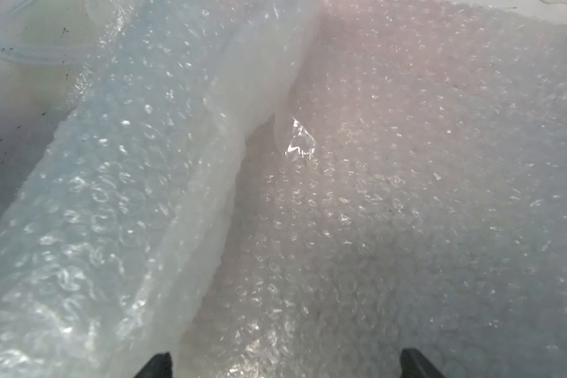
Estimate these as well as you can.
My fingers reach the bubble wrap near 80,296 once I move 7.0 centimetres to the left, 0.6 centimetres up and 1.9 centimetres forward.
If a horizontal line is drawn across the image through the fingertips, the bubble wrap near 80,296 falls above it.
